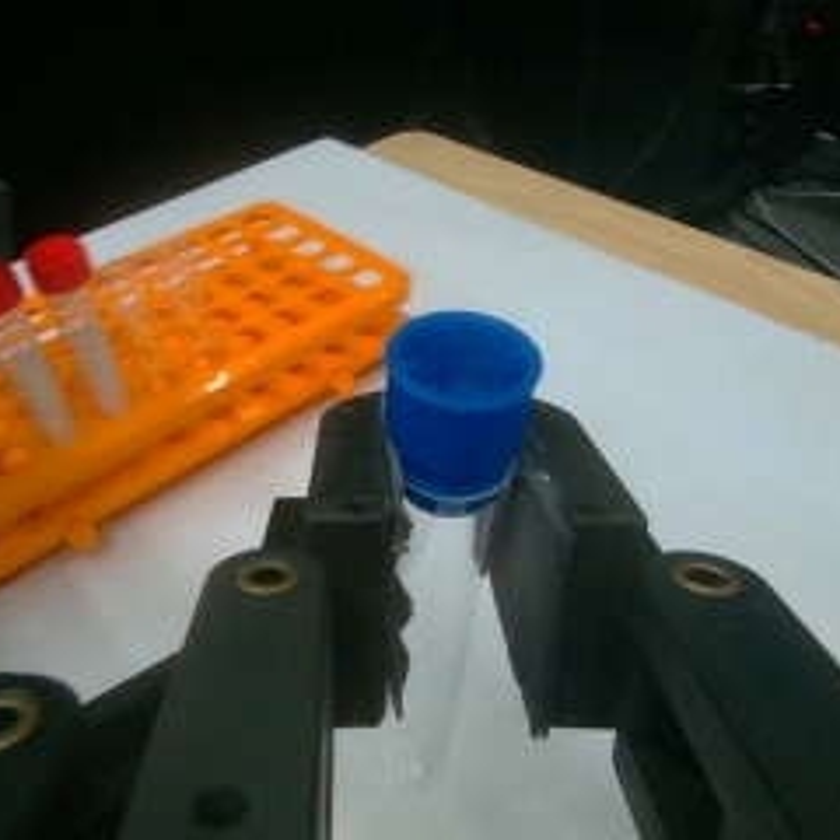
In the real world, how wide is the cap at pixel (463, 358)? Use inches.
Answer:
0.5 inches
What distance separates the cap at pixel (463, 358) from the camera? Use inches.
Answer:
2.7 inches
What's your best estimate of how long the cap at pixel (463, 358) is? Use inches.
Answer:
0.8 inches
